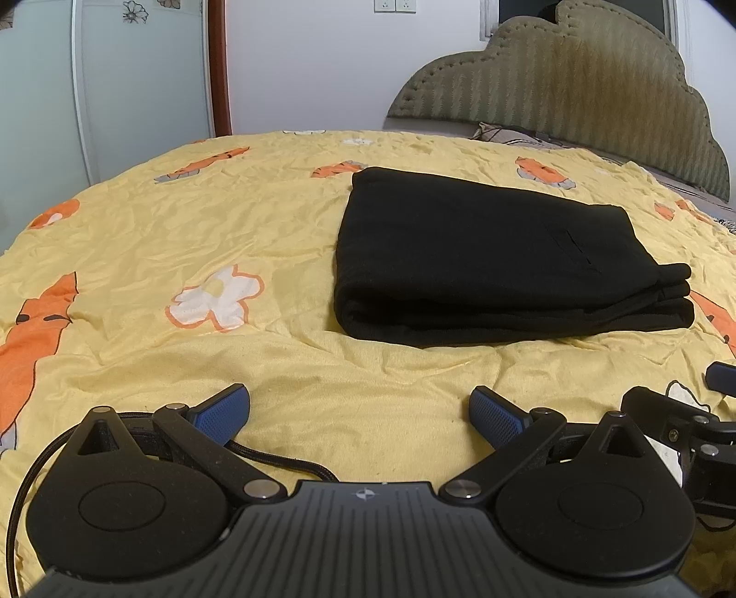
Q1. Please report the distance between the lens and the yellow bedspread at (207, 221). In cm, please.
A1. Somewhere near 29.0 centimetres.

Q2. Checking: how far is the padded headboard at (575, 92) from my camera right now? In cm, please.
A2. Around 102.9 centimetres.

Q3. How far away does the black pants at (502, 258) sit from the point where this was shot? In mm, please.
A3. About 197 millimetres.

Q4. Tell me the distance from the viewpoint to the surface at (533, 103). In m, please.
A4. 1.101 metres or so.

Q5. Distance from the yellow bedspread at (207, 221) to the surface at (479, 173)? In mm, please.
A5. Estimated: 353 millimetres.

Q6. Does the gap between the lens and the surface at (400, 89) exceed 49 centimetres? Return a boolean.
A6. true

